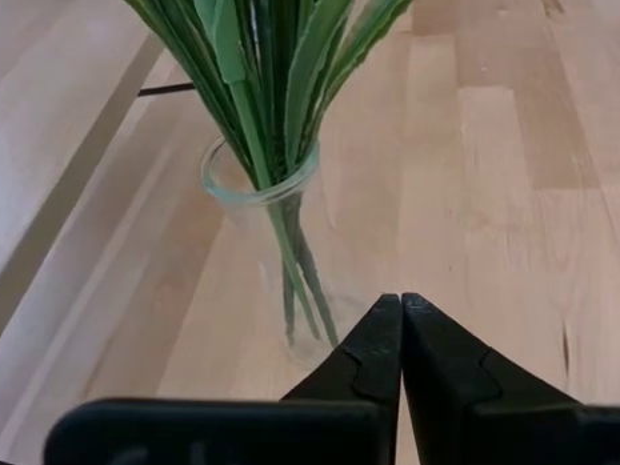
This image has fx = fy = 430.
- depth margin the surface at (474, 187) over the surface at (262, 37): 0.196 m.
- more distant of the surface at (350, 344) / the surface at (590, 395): The surface at (590, 395).
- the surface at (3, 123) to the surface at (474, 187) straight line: 0.286 m.
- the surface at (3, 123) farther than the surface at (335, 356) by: 0.144 m.
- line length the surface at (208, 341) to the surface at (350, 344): 0.229 m.
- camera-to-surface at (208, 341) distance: 0.286 m.
